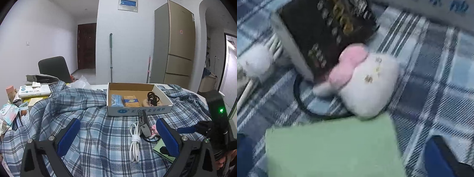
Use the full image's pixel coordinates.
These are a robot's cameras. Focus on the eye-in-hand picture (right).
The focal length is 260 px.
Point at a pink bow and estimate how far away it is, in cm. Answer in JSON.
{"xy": [343, 73], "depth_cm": 14.1}
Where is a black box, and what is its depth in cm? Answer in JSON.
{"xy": [327, 27], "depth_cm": 15.3}
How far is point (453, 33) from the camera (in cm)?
18.3
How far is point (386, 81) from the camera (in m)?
0.14
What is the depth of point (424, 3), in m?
0.18
